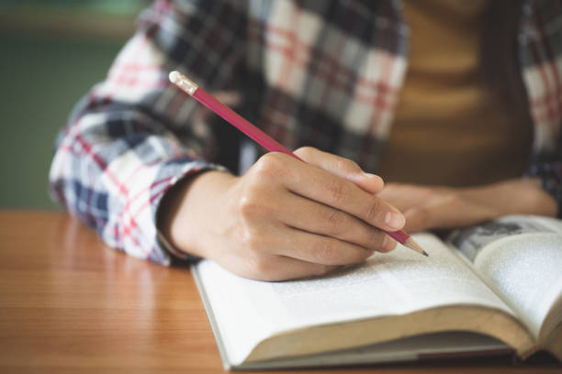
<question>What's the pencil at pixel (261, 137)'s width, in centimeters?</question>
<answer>0.6 cm</answer>
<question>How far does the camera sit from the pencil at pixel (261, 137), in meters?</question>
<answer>0.449 m</answer>
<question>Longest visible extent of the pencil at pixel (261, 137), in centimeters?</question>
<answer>17.0 cm</answer>
